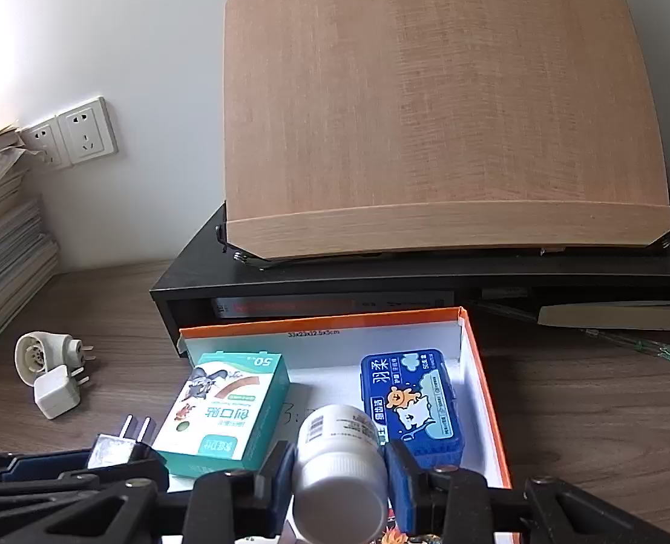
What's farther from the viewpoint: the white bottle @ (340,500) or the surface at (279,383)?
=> surface at (279,383)
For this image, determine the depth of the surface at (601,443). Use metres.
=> 0.254
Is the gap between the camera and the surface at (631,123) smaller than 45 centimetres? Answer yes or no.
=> Yes
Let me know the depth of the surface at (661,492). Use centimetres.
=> 20.8
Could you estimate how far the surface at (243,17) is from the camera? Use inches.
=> 14.9
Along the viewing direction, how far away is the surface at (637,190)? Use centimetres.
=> 32.0
